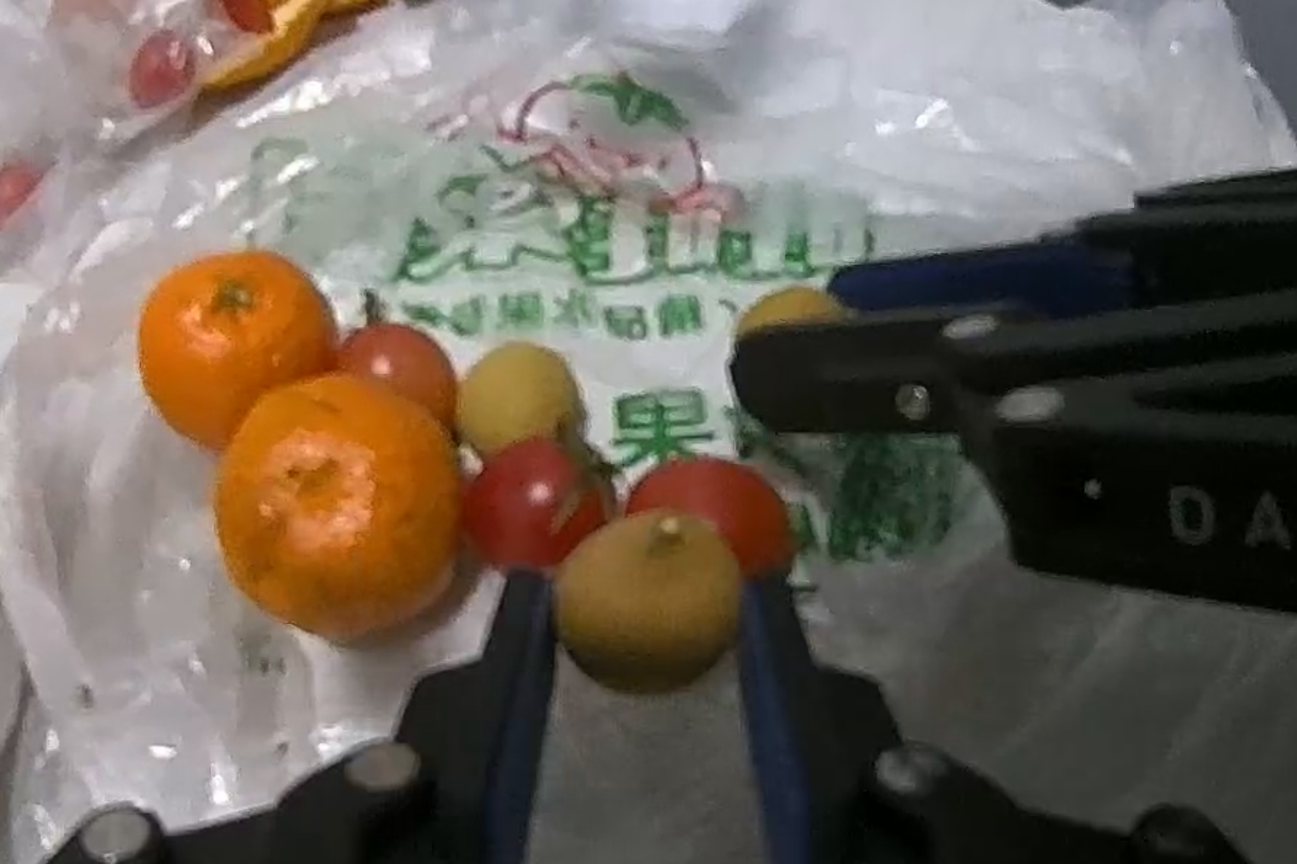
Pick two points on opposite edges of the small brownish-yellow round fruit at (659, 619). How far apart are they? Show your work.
True size: about 2.4 cm
Edges: (606, 526), (693, 680)
Size in pixels = sqrt((693 - 606)^2 + (680 - 526)^2) = 177 px
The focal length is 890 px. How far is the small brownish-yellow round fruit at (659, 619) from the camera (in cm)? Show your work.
Distance from the camera = focal length * true size / size in pixels = 890 * 2.4 / 177 = 12.1 cm
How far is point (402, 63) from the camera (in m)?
0.20
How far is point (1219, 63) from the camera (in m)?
0.19
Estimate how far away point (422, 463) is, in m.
0.14
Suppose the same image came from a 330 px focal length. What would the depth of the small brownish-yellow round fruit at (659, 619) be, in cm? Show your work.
Distance from the camera = focal length * true size / size in pixels = 330 * 2.4 / 177 = 4.5 cm
